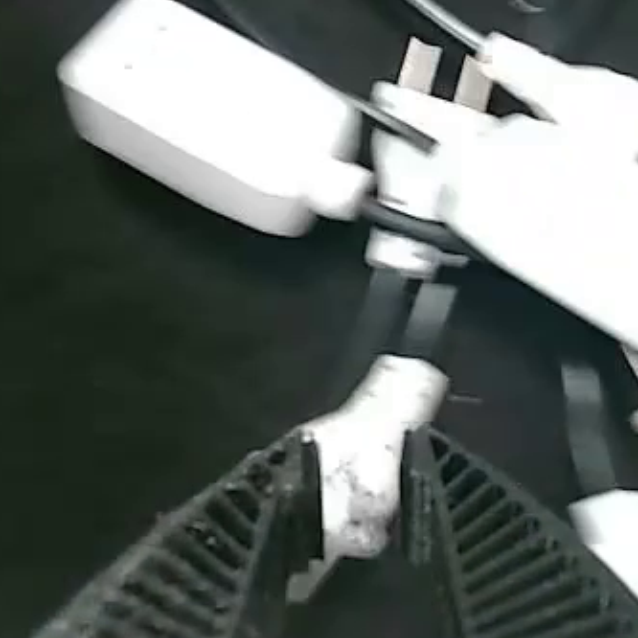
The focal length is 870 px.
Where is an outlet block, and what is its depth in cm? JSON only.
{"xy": [200, 131], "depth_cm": 16.9}
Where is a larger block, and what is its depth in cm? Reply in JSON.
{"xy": [592, 227], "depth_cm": 16.6}
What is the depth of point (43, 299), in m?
0.177
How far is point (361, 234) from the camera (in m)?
0.187
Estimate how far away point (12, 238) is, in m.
0.180
